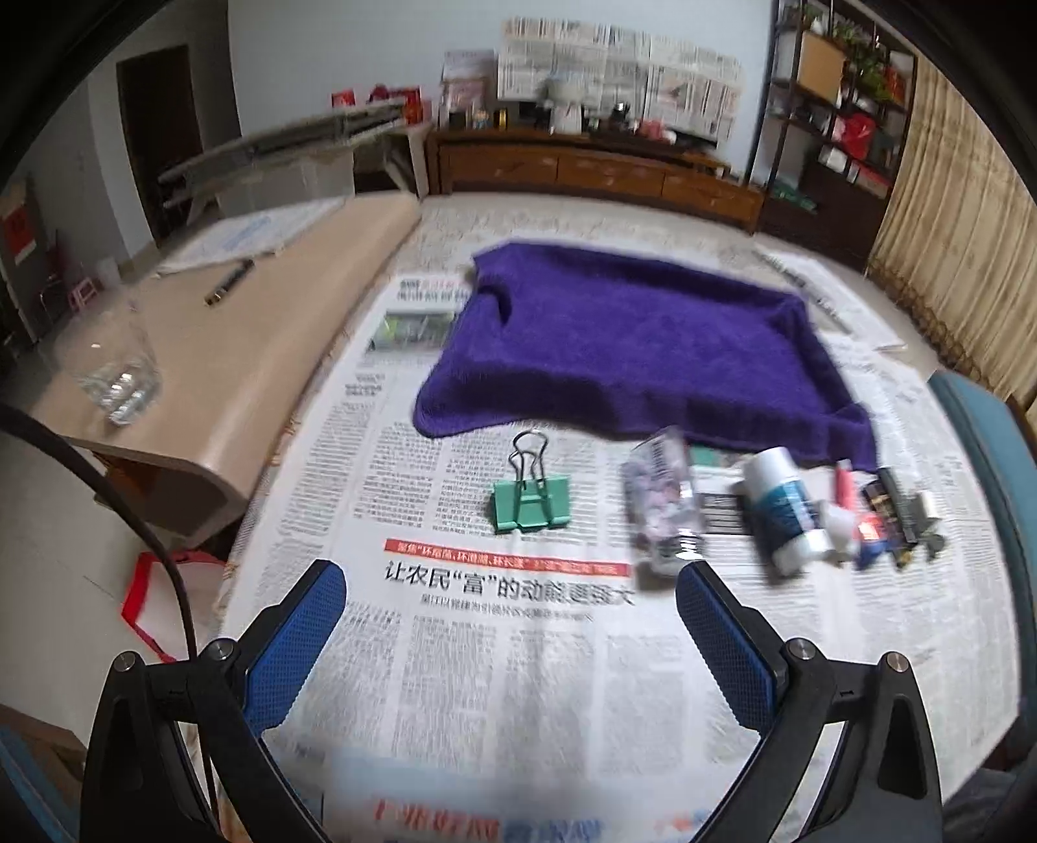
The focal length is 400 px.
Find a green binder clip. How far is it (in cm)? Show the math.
Location: (538, 502)
Opposite edges: (498, 482), (567, 477)
Span in the image = sqrt((567 - 498)**2 + (482 - 477)**2) = 69 px
Physical span ~ 3.6 cm
Distance from the camera = focal length * physical span / span in the image = 400 * 3.6 / 69 = 20.9 cm
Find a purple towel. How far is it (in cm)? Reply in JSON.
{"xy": [599, 340], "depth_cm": 31.2}
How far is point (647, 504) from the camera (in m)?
0.202
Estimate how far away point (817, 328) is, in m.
0.373
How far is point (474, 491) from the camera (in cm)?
22.9
